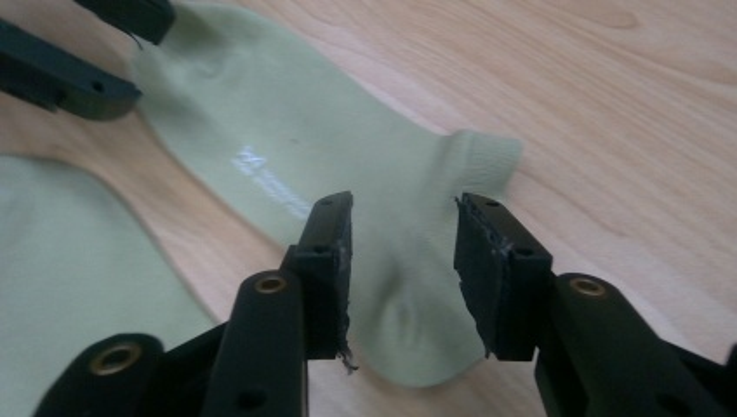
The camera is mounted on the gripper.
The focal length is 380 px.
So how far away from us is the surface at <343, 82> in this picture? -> 170 mm
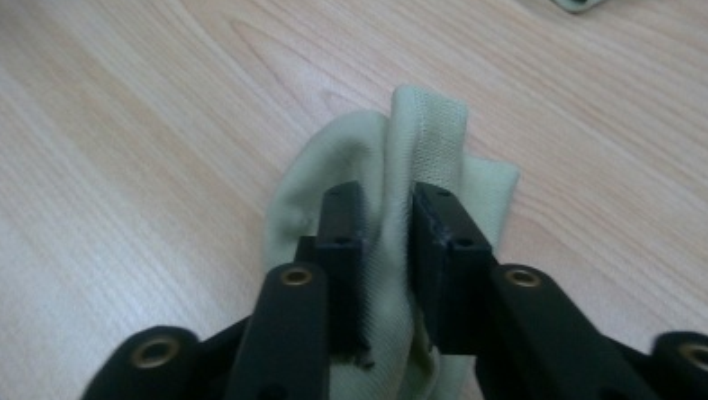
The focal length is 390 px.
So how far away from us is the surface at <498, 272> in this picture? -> 68 mm
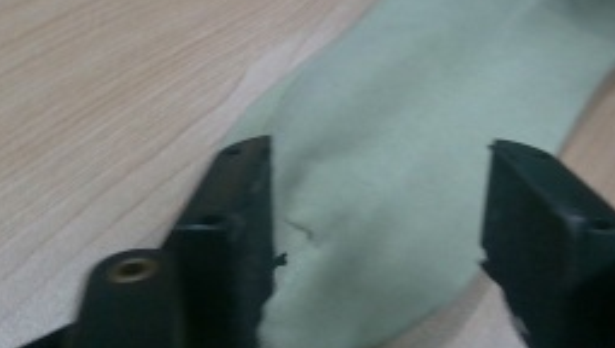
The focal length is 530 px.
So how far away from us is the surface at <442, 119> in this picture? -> 151 mm
